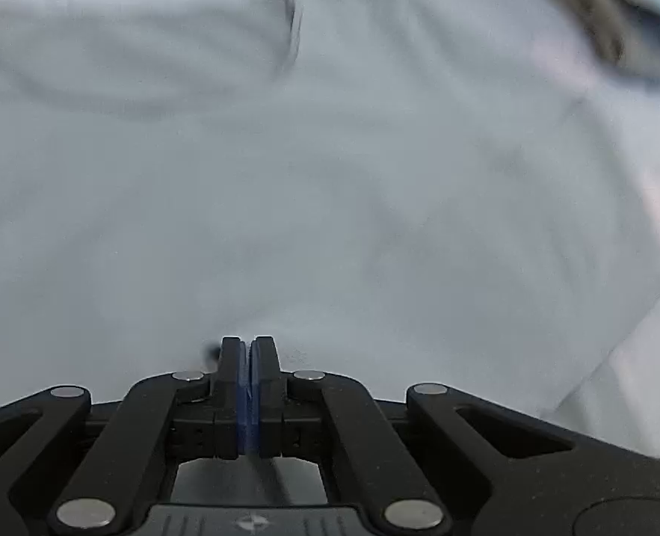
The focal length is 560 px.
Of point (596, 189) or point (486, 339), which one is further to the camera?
point (596, 189)

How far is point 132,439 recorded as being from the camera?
3.08 inches

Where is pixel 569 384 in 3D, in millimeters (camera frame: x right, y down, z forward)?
(126, 62, 270)

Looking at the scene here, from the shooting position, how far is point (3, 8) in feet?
0.84

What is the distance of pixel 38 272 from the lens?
20.3 centimetres

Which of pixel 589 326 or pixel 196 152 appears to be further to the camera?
pixel 589 326

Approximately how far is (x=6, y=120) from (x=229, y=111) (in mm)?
114

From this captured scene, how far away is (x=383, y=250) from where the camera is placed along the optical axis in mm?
266

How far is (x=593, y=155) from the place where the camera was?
0.39 meters

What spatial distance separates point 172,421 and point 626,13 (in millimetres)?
534

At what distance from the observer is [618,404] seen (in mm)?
280

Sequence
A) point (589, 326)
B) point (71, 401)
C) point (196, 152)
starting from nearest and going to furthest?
point (71, 401), point (196, 152), point (589, 326)

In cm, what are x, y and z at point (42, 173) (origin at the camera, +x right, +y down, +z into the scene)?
(-12.7, -4.1, 22.3)

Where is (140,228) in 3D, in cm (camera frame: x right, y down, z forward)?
(-8.1, -1.6, 22.9)

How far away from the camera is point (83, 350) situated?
197mm

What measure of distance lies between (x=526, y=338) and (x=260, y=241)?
0.14 m

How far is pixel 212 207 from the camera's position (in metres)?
0.25

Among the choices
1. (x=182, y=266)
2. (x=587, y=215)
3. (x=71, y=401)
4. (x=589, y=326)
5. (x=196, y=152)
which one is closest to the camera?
(x=71, y=401)

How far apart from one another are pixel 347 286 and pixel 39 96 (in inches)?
6.95

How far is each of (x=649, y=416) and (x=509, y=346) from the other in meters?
0.12

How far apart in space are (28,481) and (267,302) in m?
0.17

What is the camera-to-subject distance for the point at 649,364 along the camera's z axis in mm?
307
